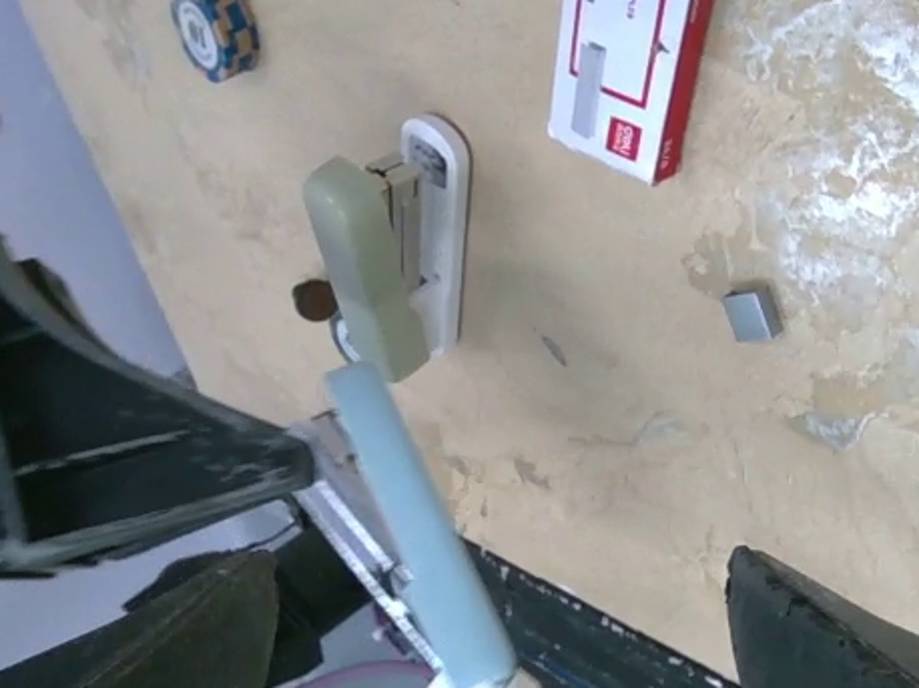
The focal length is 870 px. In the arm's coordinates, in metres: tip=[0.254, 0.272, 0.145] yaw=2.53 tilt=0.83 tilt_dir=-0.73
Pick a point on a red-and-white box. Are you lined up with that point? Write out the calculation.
Red-and-white box: at (639, 11)
Going straight down, the gripper lands at: (896, 321)
Offset right in the image: about -0.077 m
Offset up in the image: about 0.061 m
Image right, in the arm's axes = (cos(yaw), sin(yaw)) = (cos(2.53), sin(2.53)) = (-0.819, 0.574)
Image up, in the arm's axes = (-sin(yaw), cos(yaw)) = (-0.574, -0.819)
Move = offset right * image right + offset up * image up = -0.077 * (-0.819, 0.574) + 0.061 * (-0.574, -0.819) = (0.028, -0.094) m
Target = tip + move = (0.254, 0.272) + (0.028, -0.094) = (0.282, 0.178) m
Distance to move = sqrt(0.028^2 + (-0.094)^2) = 0.098 m
Lined up (within 0.02 m)? 0.098 >= 0.02, so no
